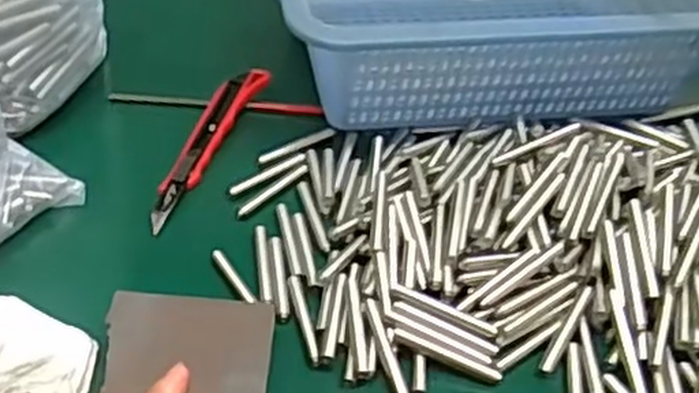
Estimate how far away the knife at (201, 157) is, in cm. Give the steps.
Edges: (265, 69), (151, 231)
True size across the view ~ 12.5 cm
Size in pixels = sqrt((265 - 151)**2 + (231 - 69)**2) = 198 px
Focal length ~ 870 px
Distance from the camera = focal length * true size / size in pixels = 870 * 12.5 / 198 = 54.9 cm
